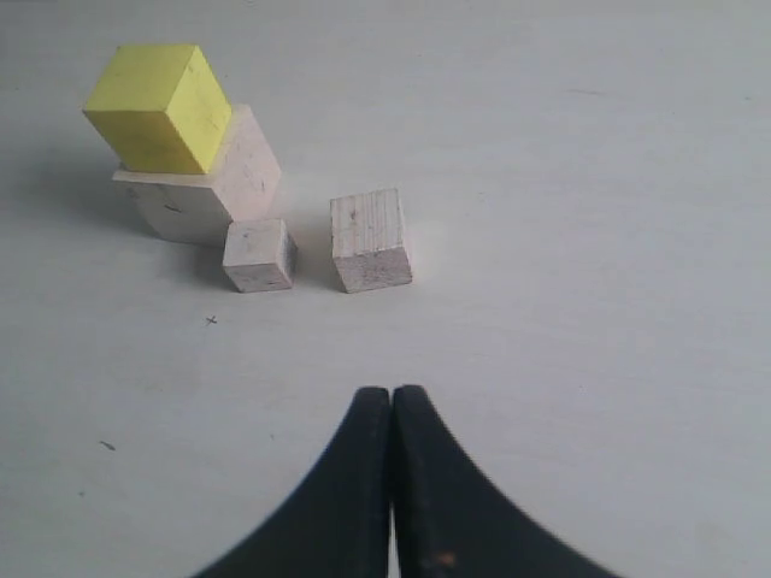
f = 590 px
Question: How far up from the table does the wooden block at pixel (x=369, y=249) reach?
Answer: Approx. 0.049 metres.

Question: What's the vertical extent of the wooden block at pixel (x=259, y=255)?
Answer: Approx. 0.039 metres.

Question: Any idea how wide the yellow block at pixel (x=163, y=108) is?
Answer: Approx. 0.094 metres.

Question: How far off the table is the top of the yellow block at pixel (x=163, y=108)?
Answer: Approx. 0.142 metres.

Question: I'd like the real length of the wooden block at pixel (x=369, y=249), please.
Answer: Approx. 0.067 metres.

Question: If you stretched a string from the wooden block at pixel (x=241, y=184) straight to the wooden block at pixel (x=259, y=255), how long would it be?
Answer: Approx. 0.061 metres.

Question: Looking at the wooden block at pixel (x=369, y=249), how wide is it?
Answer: Approx. 0.048 metres.

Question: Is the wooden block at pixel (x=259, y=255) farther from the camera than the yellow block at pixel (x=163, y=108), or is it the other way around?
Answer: The wooden block.

